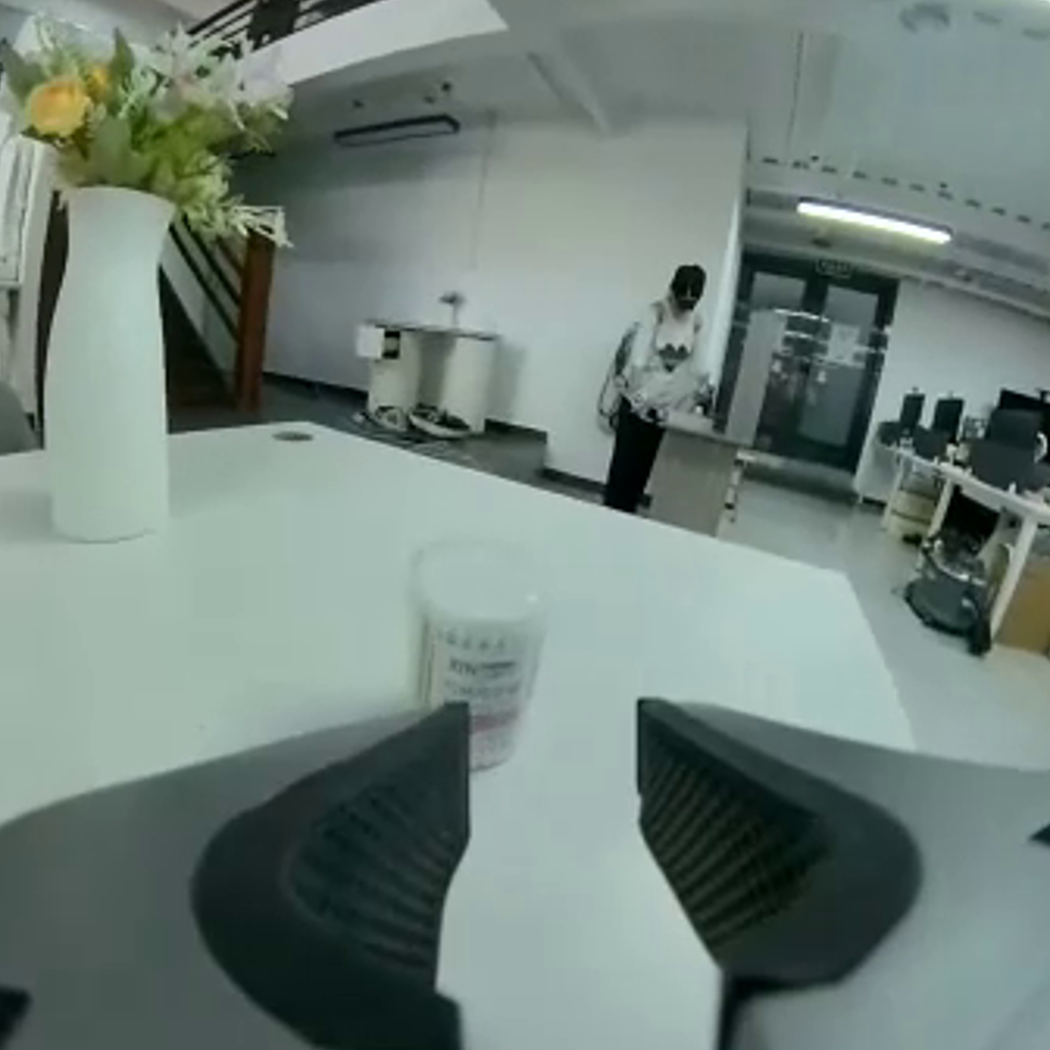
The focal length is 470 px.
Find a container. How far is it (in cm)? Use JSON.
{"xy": [479, 645], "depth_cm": 15.6}
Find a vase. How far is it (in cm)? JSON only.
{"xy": [114, 404], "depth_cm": 25.2}
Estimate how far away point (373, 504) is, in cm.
44.7
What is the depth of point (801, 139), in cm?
272.9
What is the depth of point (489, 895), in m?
0.122
